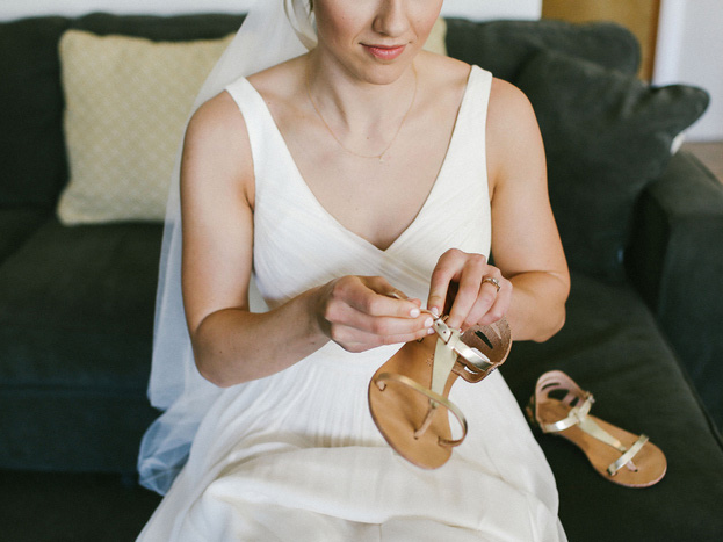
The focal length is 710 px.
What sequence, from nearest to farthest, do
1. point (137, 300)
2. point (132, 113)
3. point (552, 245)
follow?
1. point (552, 245)
2. point (137, 300)
3. point (132, 113)

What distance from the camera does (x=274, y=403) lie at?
1156mm

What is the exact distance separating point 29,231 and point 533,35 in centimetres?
157

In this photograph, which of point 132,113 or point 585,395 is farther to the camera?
point 132,113

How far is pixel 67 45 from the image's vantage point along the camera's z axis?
6.77ft

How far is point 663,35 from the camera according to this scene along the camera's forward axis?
4026mm

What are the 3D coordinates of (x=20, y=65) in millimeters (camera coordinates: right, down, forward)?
(-1019, -614, 2154)

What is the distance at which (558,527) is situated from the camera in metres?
1.02

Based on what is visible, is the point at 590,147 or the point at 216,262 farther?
the point at 590,147

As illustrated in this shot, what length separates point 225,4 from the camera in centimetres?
240

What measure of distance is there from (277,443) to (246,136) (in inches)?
19.0

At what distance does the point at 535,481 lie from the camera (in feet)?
3.51

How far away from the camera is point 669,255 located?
1615mm

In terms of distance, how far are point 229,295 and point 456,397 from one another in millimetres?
399

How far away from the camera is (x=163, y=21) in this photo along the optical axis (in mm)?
2209

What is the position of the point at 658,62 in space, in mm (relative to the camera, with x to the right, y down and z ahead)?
(1722, -1211, 4096)

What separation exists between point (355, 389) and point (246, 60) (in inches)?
25.5

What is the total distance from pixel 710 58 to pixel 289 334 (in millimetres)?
4083

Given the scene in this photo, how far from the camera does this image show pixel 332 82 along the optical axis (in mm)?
1146

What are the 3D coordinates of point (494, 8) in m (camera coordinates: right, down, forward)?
(0.44, -0.87, 2.34)

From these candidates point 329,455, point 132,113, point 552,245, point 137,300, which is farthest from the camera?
point 132,113

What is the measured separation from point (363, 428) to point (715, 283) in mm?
984

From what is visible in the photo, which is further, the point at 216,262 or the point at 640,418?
the point at 640,418
